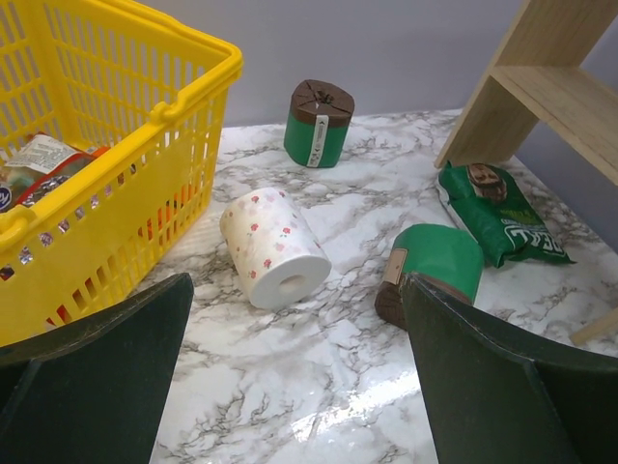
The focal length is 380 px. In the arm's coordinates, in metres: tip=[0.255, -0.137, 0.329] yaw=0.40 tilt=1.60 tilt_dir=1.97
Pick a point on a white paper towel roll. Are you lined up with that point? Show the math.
White paper towel roll: pixel (282, 263)
Going straight down, the gripper lands at: (250, 457)
Gap right in the image: about 0.012 m
Gap up in the image: about 0.169 m
Image right, in the arm's axes = (cos(yaw), sin(yaw)) = (cos(0.40), sin(0.40)) = (0.921, 0.389)
Image up, in the arm's axes = (-sin(yaw), cos(yaw)) = (-0.389, 0.921)
Move = gap right * image right + gap up * image up = 0.012 * (0.921, 0.389) + 0.169 * (-0.389, 0.921) = (-0.055, 0.160) m
Goal = tip + move = (0.255, -0.137) + (-0.055, 0.160) = (0.200, 0.023) m
Distance to move = sqrt((-0.055)^2 + 0.160^2) = 0.169 m
Lined up (within 0.02 m)? 0.169 >= 0.02, so no
